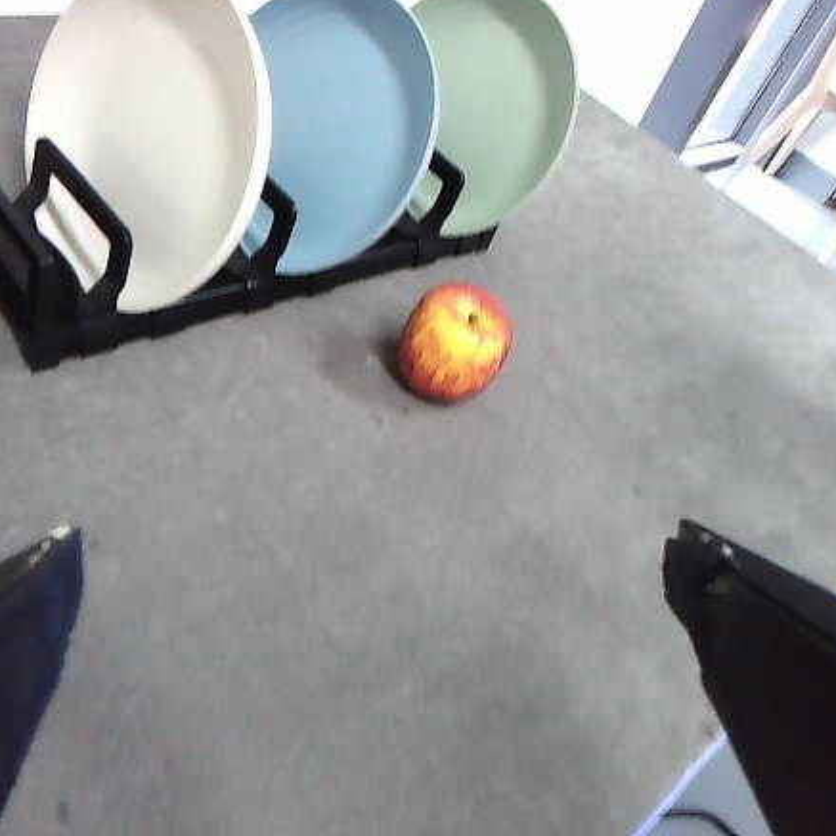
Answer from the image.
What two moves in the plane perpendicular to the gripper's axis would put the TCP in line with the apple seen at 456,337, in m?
Move the gripper 0.047 m right and 0.096 m down.
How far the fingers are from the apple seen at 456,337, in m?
About 0.429 m from the apple seen at 456,337.
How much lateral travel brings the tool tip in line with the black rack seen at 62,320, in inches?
Approximately 7.1 in left.
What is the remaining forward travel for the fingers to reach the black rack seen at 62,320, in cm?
36.6 cm.
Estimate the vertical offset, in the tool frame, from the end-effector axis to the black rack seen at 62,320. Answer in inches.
Shift 2.8 in down.
